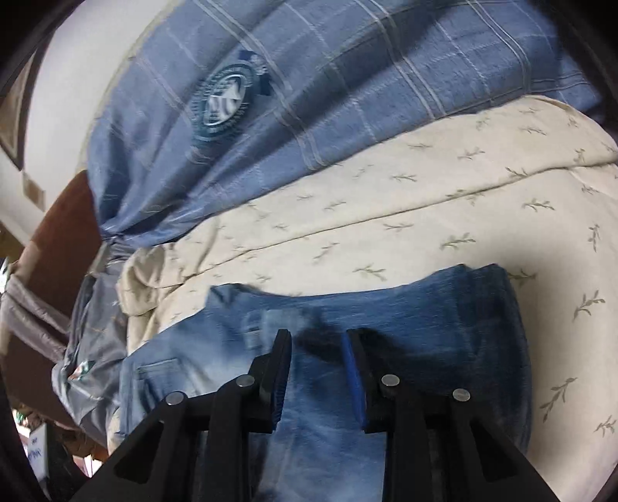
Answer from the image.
please estimate depth for pixel (400, 230) 179 millimeters
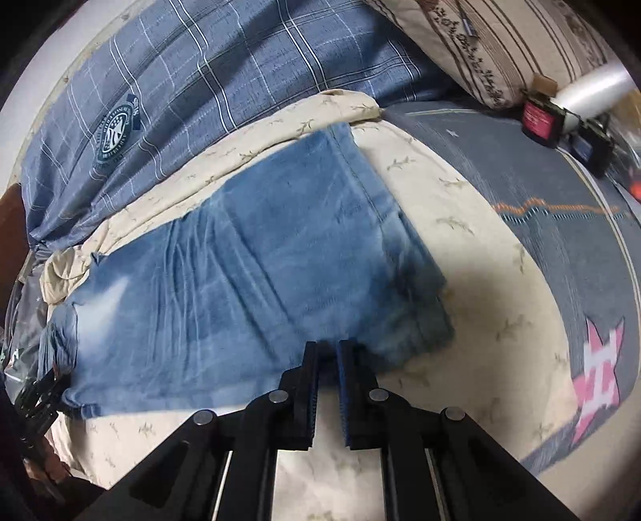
please estimate depth for pixel (216, 401) 134 millimeters
